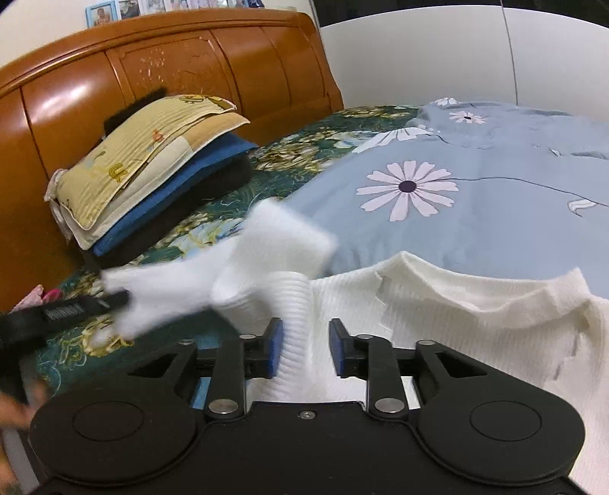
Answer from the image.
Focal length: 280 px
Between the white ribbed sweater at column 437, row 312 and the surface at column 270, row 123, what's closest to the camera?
The white ribbed sweater at column 437, row 312.

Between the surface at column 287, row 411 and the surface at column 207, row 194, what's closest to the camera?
The surface at column 287, row 411.

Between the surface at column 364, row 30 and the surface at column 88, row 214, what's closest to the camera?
The surface at column 88, row 214.

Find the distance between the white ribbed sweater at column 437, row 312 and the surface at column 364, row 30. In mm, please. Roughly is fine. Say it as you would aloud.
One thousand six hundred nine millimetres.

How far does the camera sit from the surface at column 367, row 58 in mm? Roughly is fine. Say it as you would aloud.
One thousand two hundred fifty millimetres.

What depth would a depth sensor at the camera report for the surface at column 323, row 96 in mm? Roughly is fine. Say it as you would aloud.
One thousand one hundred eighty-three millimetres.

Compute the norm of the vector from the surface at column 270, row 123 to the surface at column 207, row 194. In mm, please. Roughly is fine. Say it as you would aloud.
Five hundred nine millimetres.

